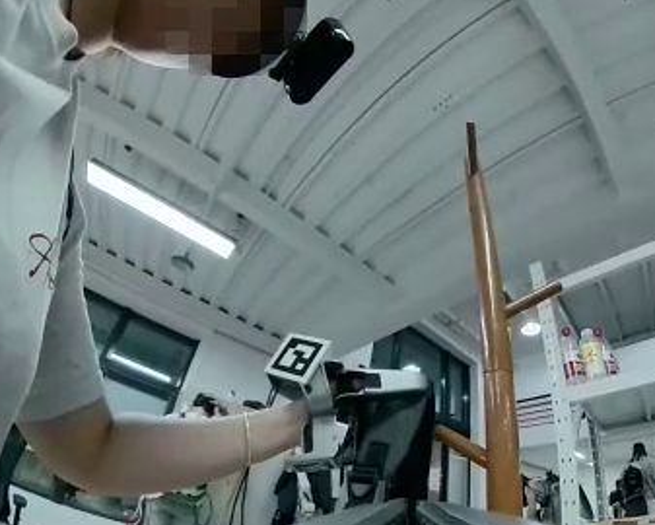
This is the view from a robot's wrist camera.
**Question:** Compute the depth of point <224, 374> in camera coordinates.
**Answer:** 11.1 feet

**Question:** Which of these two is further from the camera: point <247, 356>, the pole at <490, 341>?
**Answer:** point <247, 356>

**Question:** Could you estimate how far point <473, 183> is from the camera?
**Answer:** 1.6 feet

